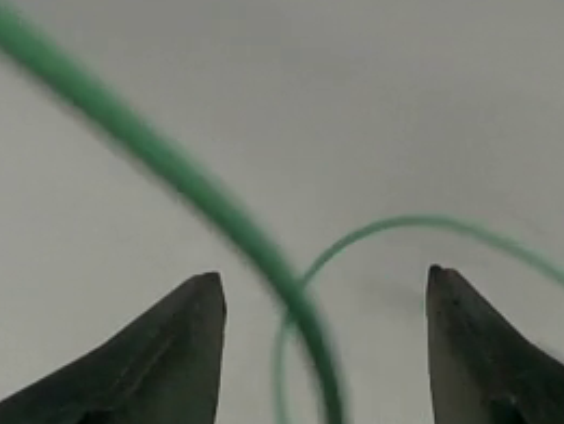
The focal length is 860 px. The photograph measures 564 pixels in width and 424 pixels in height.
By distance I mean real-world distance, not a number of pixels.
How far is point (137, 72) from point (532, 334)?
0.812 feet

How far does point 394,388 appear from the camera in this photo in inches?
13.88

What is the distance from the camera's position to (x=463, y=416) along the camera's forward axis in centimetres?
9.2

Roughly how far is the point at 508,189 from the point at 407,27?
4.05 inches

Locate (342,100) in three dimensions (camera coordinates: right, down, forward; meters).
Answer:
(0.030, -0.054, 0.414)

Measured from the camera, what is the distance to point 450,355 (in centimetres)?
10.5

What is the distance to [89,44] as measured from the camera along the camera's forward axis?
18.83 inches

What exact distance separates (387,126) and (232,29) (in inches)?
4.24

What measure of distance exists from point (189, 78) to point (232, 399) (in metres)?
0.169

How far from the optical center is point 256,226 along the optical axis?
402mm

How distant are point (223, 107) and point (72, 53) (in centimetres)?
10.4

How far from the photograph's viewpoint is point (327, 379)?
36.3cm

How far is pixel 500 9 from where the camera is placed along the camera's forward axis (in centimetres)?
40.6

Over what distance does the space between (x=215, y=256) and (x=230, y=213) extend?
0.021 m

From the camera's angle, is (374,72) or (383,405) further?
(374,72)

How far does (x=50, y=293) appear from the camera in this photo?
423 mm

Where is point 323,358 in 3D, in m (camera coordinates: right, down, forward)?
(0.018, 0.062, 0.367)

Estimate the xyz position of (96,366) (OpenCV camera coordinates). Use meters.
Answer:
(-0.022, 0.018, 0.103)

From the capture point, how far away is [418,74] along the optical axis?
1.333 feet

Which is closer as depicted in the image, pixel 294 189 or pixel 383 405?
pixel 383 405
